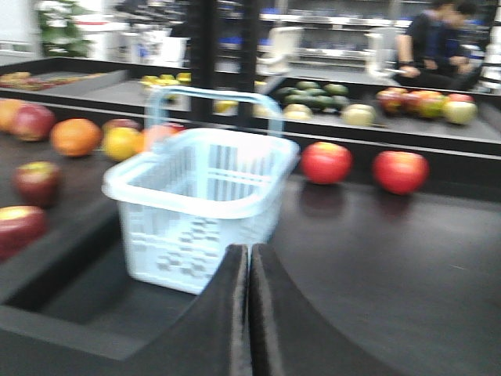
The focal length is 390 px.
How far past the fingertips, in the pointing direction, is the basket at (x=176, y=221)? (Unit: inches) I'd say 12.2in.
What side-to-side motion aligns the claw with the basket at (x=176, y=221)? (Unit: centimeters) Something like 8.2cm left.
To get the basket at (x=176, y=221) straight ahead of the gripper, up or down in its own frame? The gripper should go down.
